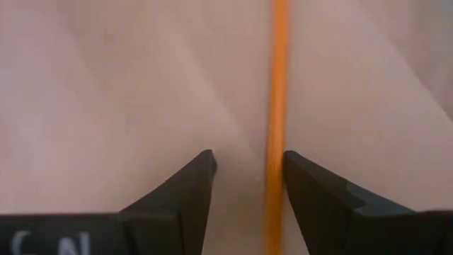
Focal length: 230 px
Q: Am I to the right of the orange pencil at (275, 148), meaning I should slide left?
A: no
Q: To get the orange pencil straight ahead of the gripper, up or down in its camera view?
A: up
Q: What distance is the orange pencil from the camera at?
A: 10.4 centimetres
